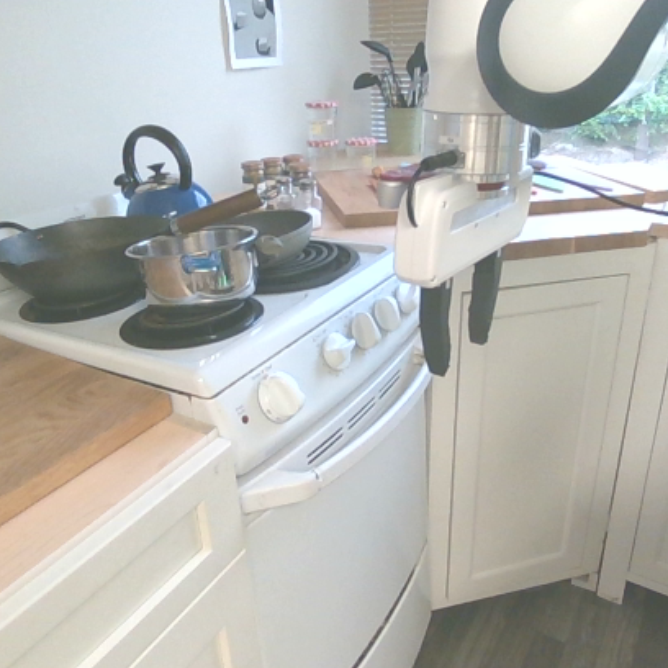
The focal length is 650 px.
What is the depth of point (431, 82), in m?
0.521
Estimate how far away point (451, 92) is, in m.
0.504
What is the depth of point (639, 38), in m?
0.363
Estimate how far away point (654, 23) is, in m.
0.359
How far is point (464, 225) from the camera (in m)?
0.528
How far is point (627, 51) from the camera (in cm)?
36.6
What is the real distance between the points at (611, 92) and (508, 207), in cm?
21.6
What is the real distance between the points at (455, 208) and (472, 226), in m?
0.034
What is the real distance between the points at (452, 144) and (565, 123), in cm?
11.9
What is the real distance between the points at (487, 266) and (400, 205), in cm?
15.8
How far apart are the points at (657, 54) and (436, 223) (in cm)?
18.3
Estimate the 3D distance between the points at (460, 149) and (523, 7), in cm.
14.2
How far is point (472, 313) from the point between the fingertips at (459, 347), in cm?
4.5
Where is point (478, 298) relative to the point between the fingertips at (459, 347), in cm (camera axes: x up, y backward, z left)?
4.7, -1.6, -2.2
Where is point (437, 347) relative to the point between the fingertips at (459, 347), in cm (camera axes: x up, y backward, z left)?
0.3, 4.7, 2.8
